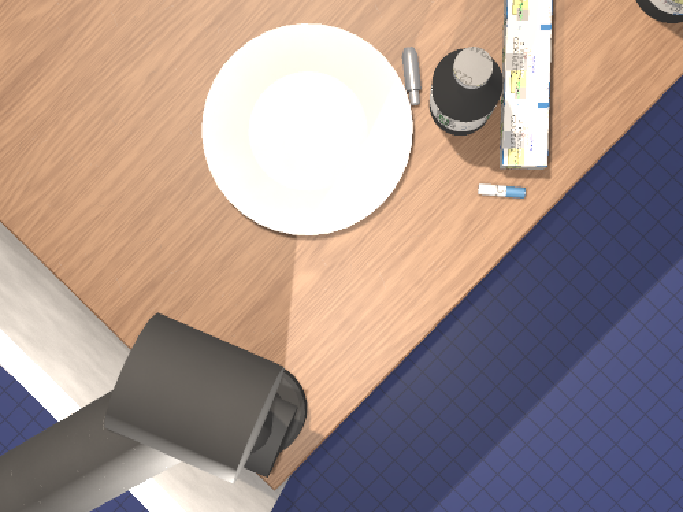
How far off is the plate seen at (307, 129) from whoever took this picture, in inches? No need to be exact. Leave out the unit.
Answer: 47
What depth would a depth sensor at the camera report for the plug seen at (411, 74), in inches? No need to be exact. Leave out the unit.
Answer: 47
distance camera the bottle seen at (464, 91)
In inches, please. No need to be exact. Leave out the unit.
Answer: 40
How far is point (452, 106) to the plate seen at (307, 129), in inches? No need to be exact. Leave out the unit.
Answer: 8
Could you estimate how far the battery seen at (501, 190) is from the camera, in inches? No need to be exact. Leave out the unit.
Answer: 47
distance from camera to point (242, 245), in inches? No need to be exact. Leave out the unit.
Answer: 48
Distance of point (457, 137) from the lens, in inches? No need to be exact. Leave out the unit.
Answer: 47
